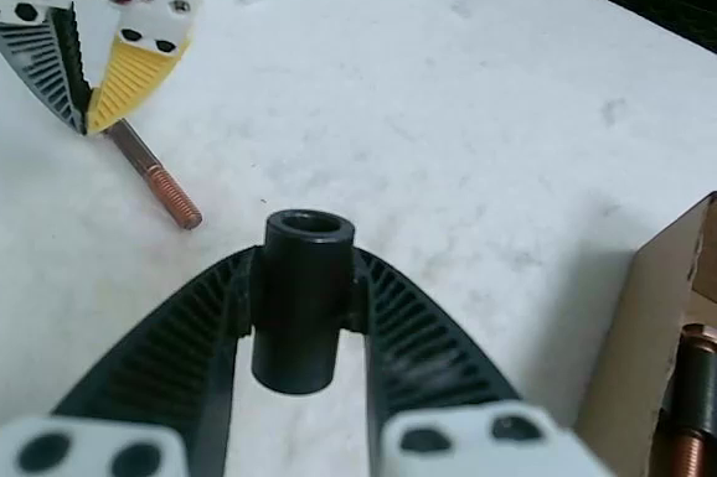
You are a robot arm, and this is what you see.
Measured across, the upright sleeve at <300, 316> comes to 2.2 cm.
By my estimate, the upright sleeve at <300, 316> is 12.1 cm from the camera.
In the real world, the longest dimension of the upright sleeve at <300, 316> is about 4.2 cm.
